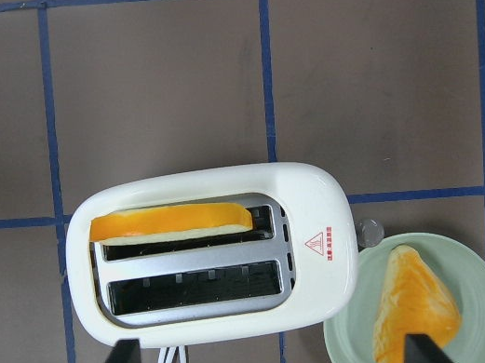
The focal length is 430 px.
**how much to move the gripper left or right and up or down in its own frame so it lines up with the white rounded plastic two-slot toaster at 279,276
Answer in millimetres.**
Right: 20 millimetres, down: 27 millimetres.

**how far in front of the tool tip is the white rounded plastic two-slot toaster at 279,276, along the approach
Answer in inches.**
6.5 inches.

